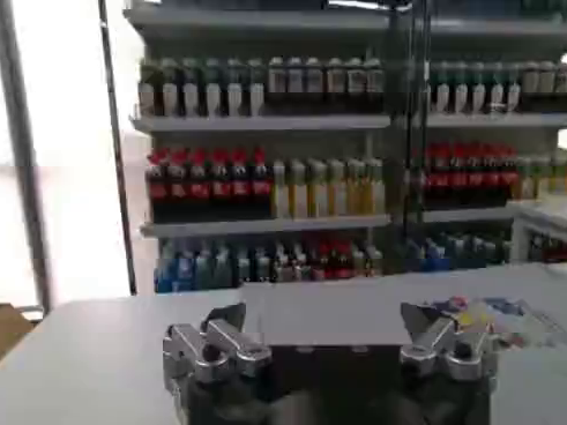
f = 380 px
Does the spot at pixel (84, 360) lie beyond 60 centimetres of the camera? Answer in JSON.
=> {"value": false}
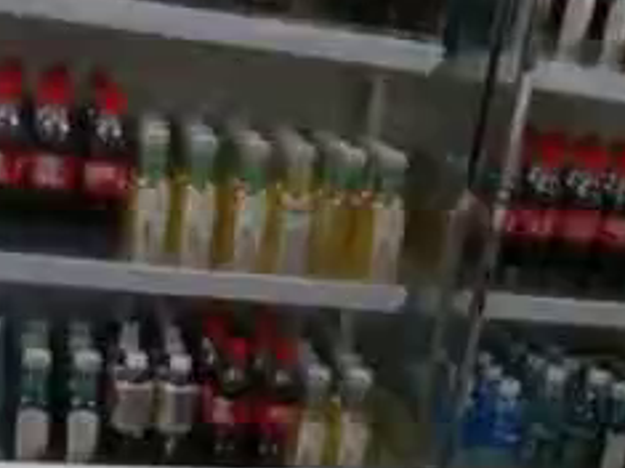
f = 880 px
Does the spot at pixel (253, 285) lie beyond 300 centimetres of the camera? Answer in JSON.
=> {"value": false}
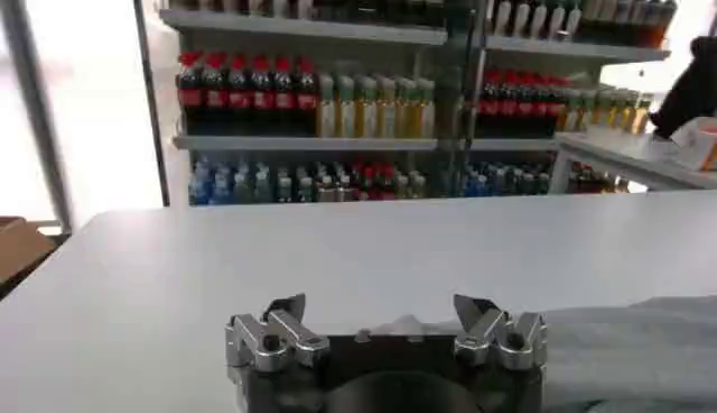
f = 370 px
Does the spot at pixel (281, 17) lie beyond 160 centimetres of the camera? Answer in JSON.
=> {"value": false}
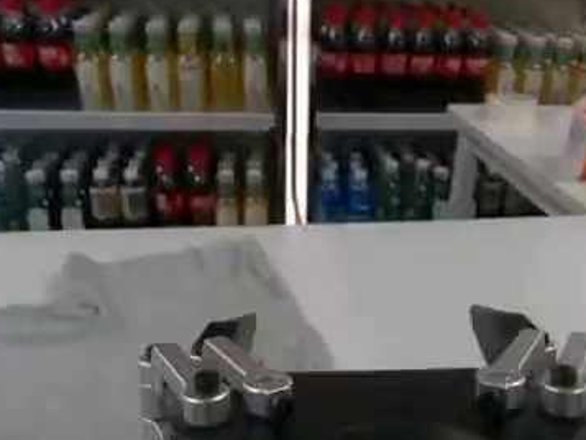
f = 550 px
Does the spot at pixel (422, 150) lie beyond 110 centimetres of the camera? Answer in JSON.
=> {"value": true}
